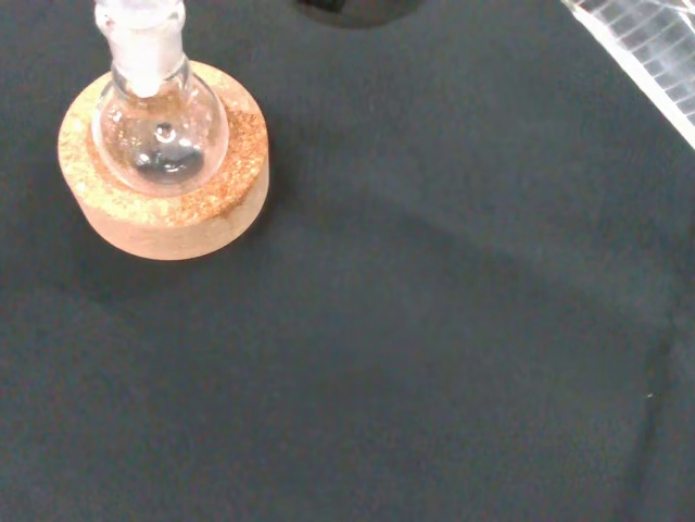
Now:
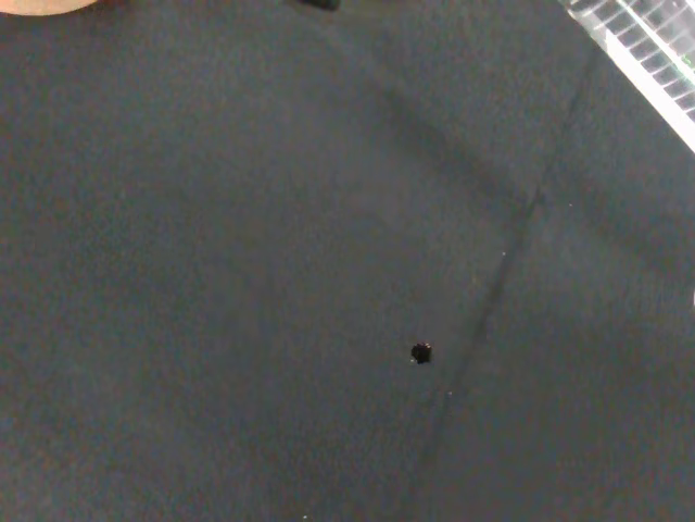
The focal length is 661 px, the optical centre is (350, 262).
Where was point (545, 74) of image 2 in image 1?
[655, 209]
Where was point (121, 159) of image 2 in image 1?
[272, 363]
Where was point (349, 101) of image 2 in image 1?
[463, 273]
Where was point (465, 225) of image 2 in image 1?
[603, 372]
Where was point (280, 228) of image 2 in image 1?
[418, 403]
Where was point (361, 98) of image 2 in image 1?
[474, 268]
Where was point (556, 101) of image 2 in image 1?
[673, 233]
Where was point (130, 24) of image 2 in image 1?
[268, 247]
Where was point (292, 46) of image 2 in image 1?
[404, 235]
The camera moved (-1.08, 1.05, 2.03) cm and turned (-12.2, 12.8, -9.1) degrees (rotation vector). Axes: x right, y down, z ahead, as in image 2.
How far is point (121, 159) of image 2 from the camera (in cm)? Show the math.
Same point in image 1: (272, 363)
Lens distortion: small
Corrected for the turn = (272, 363) rotated by (12.2, -12.8, 9.1) degrees = (112, 197)
Disparity in y = 197 − 159 = 38 px
Pixels from centre = 197 − 262 = -65 px
Depth = (focal length × move down − pixels from centre × move ahead) ÷ disparity = (661 × 1.05 − (-65) × 2.03) ÷ 38 = (694.05 − (-131.95)) ÷ 38 = 826 ÷ 38 = 21.7 cm
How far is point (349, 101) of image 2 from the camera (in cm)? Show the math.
Same point in image 1: (463, 273)
Lens distortion: small
Corrected for the turn = (463, 273) rotated by (12.2, -12.8, 9.1) degrees = (323, 138)
Disparity in y = 138 − 101 = 37 px
Pixels from centre = 138 − 262 = -124 px
Depth = (focal length × move down − pixels from centre × move ahead) ÷ disparity = (661 × 1.05 − (-124) × 2.03) ÷ 37 = (694.05 − (-251.72)) ÷ 37 = 945.77 ÷ 37 = 25.6 cm
